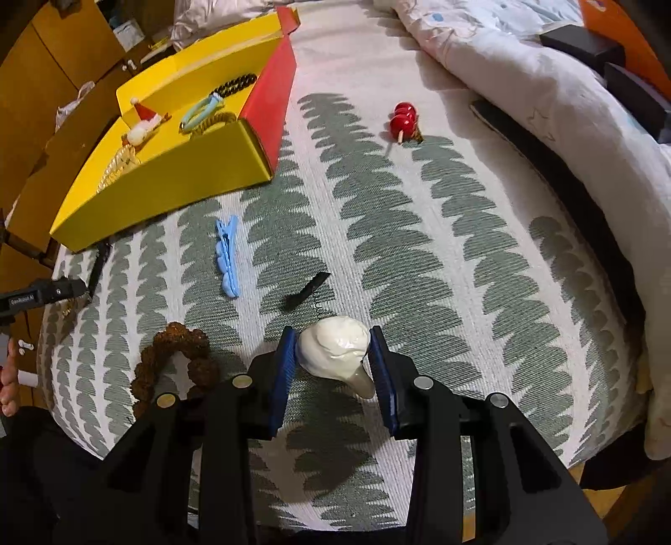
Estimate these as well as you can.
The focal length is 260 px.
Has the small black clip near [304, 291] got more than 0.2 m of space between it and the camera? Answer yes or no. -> no
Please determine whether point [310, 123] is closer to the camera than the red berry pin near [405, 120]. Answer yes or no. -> no
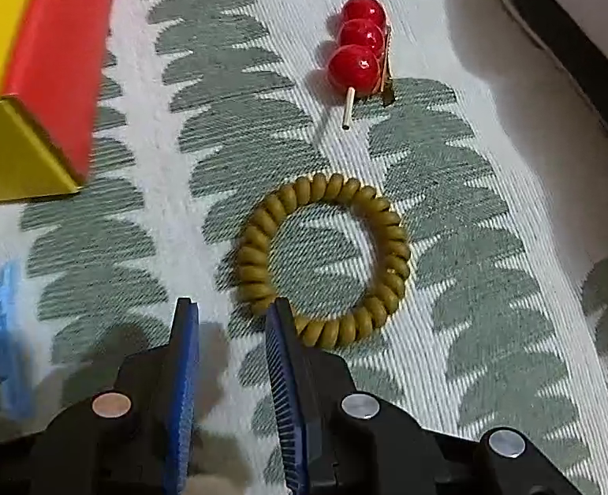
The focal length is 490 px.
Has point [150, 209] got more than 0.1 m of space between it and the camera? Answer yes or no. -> yes
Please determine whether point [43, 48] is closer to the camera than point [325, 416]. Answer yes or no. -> no
